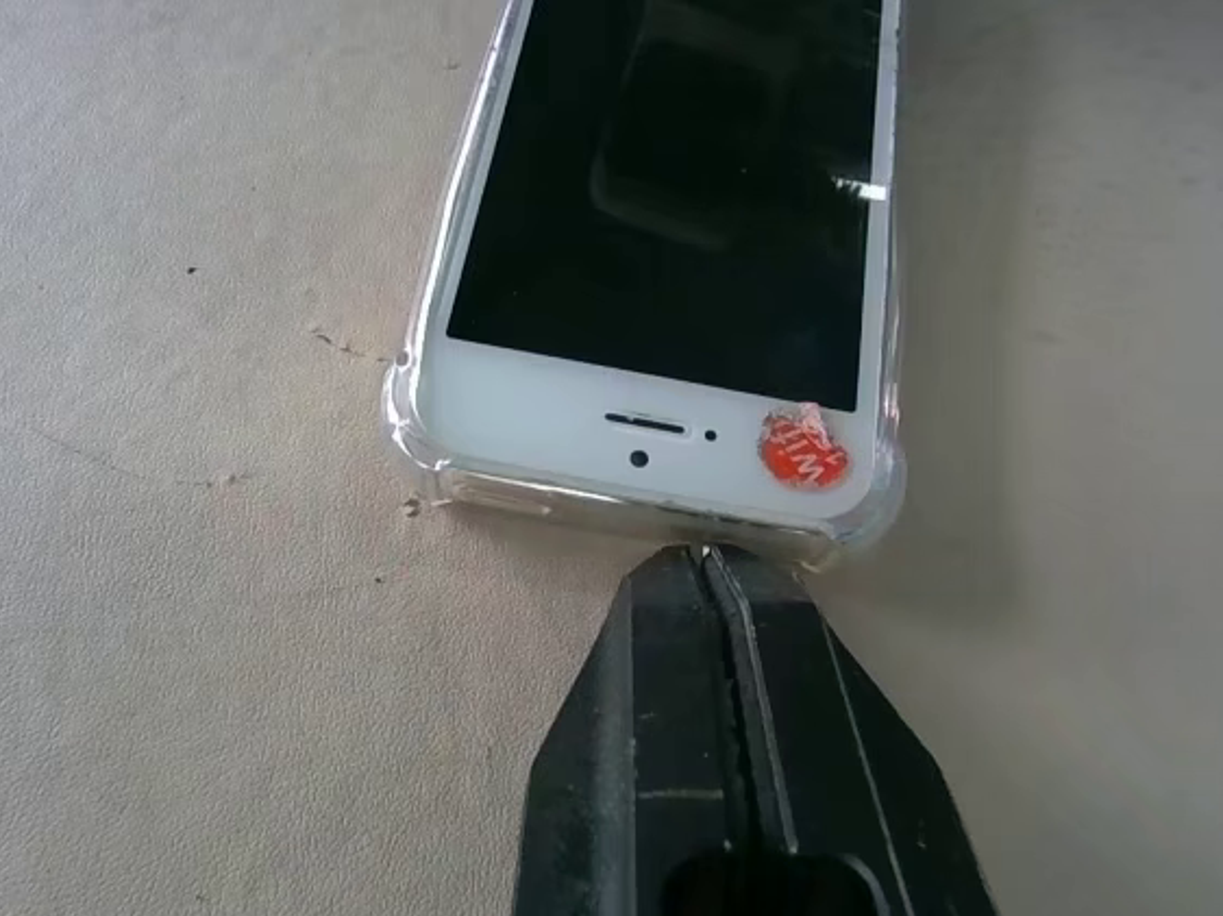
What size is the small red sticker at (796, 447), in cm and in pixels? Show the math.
Physical size ≈ 1.1 cm
Endpoints: (772, 412), (826, 489)
Size in the image = √((826 - 772)² + (489 - 412)²) = 94 px
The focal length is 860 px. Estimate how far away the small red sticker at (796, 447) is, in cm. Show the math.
Distance from the camera = focal length · physical size / size in the image = 860 · 1.1 / 94 = 10.1 cm
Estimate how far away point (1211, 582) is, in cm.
10.7
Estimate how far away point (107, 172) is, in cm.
11.8
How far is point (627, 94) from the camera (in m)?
0.119
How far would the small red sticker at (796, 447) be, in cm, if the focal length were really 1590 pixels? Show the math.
Distance from the camera = focal length · physical size / size in the image = 1590 · 1.1 / 94 = 18.6 cm
